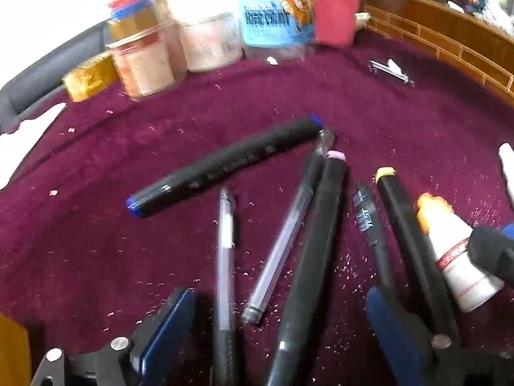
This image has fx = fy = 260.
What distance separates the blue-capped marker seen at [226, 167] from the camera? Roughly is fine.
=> about 16 centimetres
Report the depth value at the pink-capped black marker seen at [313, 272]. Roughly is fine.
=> about 12 centimetres
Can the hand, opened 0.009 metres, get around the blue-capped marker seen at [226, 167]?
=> nope
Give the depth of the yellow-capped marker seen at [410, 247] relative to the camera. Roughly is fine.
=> about 12 centimetres
